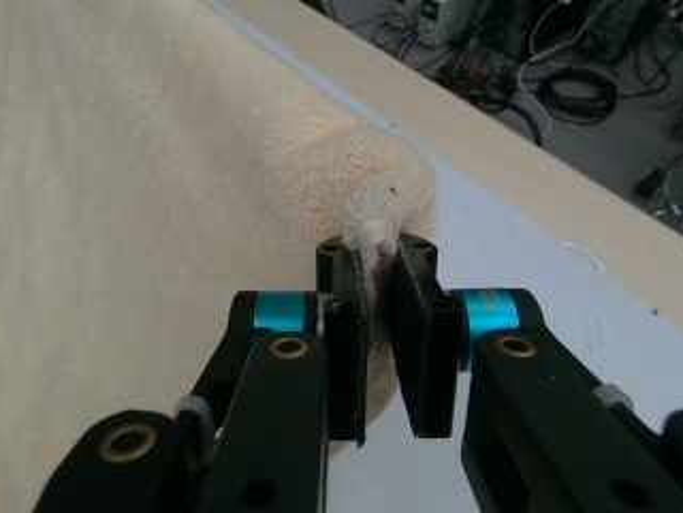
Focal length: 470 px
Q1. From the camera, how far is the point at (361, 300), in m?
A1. Depth: 0.084 m.

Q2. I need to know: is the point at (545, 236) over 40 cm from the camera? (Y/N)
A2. N

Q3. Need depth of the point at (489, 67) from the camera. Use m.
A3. I'd estimate 1.422 m.

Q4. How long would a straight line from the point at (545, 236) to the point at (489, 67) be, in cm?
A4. It comes to 131.3 cm.

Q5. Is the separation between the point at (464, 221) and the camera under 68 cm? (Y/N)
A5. Y

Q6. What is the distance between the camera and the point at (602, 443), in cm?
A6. That's 5.3 cm.

